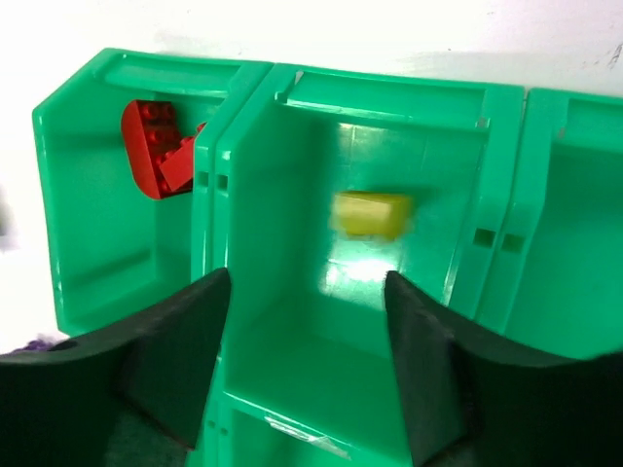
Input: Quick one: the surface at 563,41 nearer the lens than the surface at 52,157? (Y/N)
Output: Y
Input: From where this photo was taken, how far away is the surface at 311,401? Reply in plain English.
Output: The surface at 311,401 sits about 8 inches away.
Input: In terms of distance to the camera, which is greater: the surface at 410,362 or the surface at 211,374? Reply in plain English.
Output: Looks like the surface at 211,374.
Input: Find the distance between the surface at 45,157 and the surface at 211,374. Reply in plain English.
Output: Best guess: 7 inches.
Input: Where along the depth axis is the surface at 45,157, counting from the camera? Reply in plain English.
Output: It's roughly 8 inches from the lens.
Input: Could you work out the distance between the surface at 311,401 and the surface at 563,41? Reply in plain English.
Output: That's roughly 9 inches.
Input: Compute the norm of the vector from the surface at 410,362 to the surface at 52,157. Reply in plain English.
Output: Roughly 9 inches in a straight line.
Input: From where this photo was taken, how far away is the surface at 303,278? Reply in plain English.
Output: About 10 inches from the camera.
